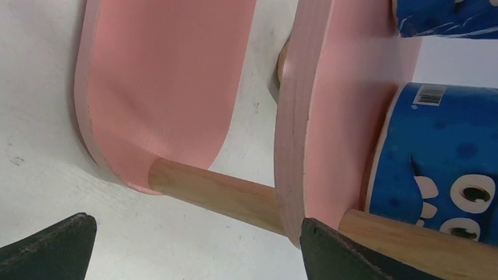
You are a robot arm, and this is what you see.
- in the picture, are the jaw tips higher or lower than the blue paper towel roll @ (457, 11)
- Lower
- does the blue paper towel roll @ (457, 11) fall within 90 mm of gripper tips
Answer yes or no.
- No
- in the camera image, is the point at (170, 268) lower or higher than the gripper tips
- Lower
